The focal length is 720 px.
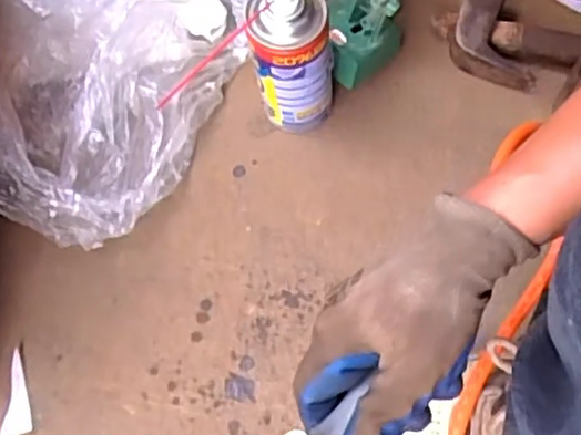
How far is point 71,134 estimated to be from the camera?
65.7cm

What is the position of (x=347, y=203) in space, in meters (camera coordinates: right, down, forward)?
(0.053, -0.013, 0.659)

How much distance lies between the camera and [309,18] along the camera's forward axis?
1.753ft

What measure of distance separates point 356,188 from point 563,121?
29.4 centimetres

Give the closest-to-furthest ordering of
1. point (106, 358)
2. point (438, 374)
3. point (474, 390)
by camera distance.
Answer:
point (438, 374) < point (474, 390) < point (106, 358)

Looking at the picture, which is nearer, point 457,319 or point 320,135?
point 457,319

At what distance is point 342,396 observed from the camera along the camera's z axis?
391mm

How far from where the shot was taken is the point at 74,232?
2.052 ft

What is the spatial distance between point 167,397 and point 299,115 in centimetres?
26.5

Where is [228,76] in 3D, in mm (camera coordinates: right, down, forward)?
(-60, -138, 709)

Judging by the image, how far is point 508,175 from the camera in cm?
36.4

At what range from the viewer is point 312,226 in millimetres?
656

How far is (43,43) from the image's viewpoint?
66.0 centimetres

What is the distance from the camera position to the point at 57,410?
2.058 ft

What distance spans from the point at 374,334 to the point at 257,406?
0.915ft

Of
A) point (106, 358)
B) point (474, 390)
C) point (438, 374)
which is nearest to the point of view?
point (438, 374)

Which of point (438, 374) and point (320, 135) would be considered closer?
point (438, 374)

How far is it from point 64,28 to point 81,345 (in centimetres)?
28.4

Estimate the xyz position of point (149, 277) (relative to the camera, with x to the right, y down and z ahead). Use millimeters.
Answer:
(-122, 51, 650)

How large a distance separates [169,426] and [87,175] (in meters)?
0.23

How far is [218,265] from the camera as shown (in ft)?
2.14

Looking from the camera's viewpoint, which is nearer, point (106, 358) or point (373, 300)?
point (373, 300)

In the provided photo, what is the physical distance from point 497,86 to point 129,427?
0.45m
